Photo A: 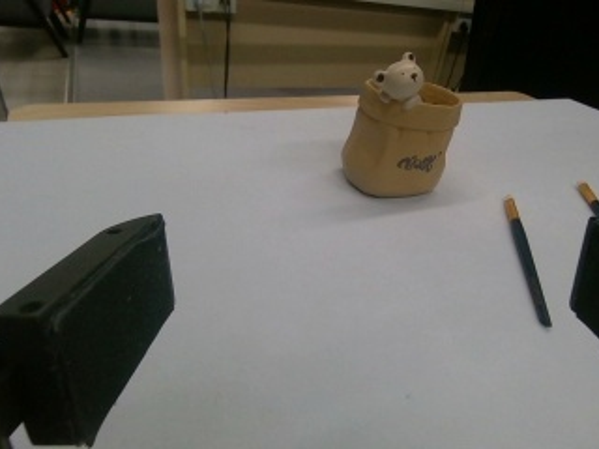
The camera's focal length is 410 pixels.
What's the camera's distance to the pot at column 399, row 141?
Its depth is about 11.6 inches.
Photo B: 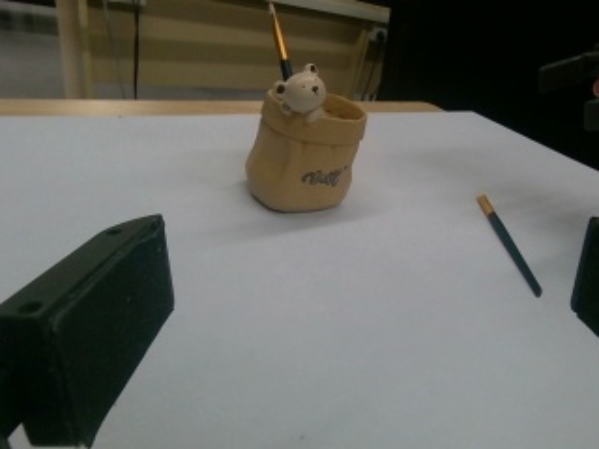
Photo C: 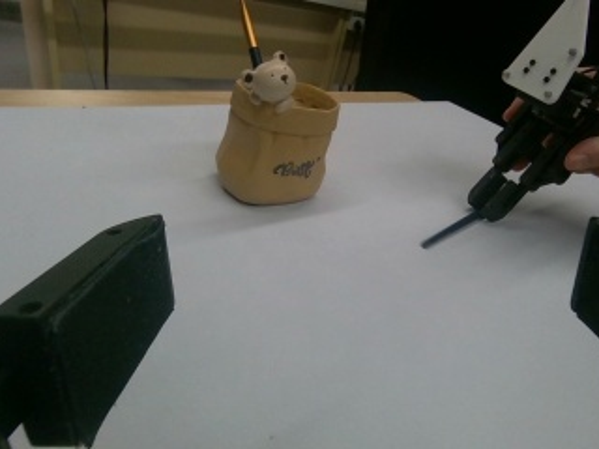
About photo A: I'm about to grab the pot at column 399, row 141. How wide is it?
About 2.8 inches across.
